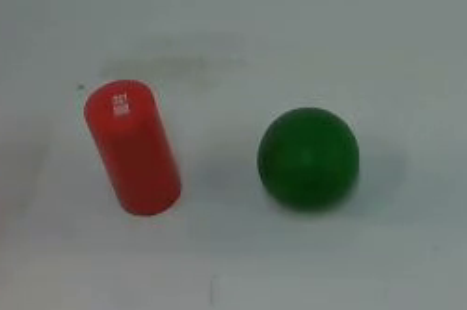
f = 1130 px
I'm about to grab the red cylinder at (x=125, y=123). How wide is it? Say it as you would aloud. one inch
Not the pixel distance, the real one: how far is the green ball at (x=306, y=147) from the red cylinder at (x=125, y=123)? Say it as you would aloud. three inches
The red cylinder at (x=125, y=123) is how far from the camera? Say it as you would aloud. eighteen inches
